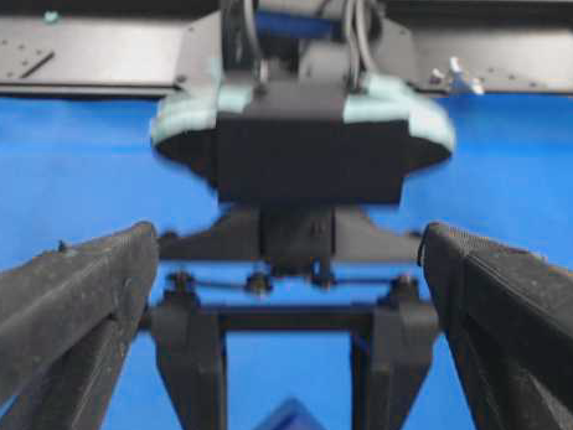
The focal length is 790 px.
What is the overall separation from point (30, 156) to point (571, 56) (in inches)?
18.86

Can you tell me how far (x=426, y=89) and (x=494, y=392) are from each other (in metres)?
0.536

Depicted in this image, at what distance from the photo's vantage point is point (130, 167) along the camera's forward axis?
0.594 meters

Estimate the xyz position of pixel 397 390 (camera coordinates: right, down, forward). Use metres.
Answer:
(0.042, 0.066, 0.297)

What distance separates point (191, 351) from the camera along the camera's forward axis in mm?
284

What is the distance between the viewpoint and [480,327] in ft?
0.456

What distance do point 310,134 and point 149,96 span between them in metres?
0.404

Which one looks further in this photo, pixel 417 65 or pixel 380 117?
pixel 417 65

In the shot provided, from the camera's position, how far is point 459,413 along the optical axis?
1.487ft

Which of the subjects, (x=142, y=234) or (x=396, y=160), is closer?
(x=142, y=234)

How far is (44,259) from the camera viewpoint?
0.133m

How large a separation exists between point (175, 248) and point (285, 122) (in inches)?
2.56

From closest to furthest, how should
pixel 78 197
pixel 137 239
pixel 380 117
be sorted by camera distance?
pixel 137 239, pixel 380 117, pixel 78 197

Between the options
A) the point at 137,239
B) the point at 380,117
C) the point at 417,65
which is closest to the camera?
the point at 137,239

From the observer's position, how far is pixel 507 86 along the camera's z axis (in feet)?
2.236

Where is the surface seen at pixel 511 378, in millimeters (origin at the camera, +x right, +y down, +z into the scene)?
(38, 28, 134)

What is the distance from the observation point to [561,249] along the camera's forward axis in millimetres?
543

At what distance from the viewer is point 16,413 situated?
130mm

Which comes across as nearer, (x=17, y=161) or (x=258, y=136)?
(x=258, y=136)

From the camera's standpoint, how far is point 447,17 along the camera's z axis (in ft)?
2.494

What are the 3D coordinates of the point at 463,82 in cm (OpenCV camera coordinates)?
(14.1, -10.6, 63.1)

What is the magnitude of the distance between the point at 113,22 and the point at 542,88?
39.6 cm

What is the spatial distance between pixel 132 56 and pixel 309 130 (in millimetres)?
488
